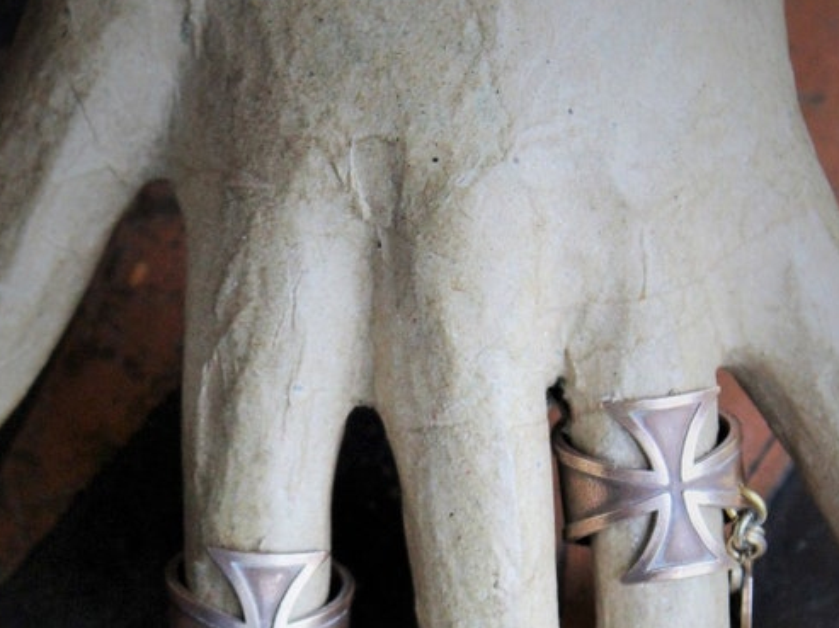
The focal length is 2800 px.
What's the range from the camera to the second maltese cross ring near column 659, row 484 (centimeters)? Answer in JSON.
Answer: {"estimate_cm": 30.2}
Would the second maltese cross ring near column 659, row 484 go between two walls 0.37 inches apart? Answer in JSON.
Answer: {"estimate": false}
